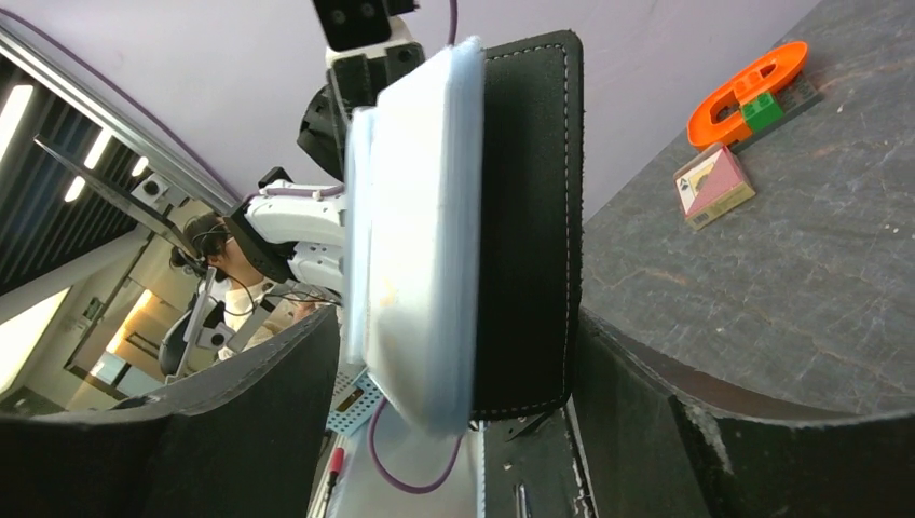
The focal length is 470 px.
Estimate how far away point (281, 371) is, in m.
0.096
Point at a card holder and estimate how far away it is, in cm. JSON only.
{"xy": [535, 69], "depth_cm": 10.9}
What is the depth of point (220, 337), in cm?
89.3
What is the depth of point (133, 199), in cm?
75.7
